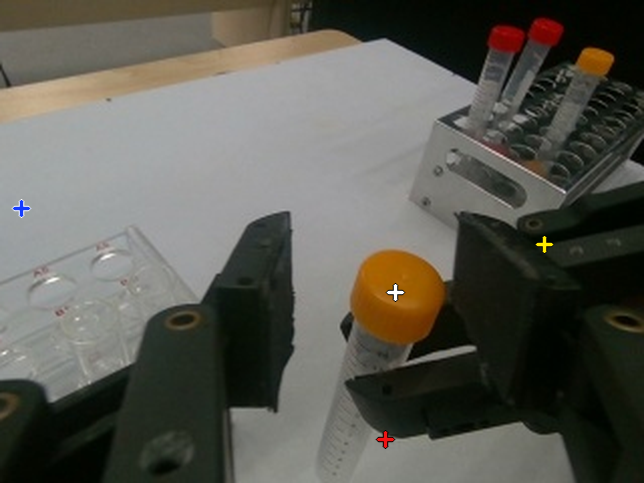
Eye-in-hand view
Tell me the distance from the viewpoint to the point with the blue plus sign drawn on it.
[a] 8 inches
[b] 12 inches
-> b
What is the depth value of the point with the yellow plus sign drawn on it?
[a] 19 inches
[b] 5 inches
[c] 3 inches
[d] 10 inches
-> b
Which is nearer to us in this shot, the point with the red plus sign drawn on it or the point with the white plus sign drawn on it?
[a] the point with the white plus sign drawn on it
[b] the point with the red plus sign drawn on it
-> a
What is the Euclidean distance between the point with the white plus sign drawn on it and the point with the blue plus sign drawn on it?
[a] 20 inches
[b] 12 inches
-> b
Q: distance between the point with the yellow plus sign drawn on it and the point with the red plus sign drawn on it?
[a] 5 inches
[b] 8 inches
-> a
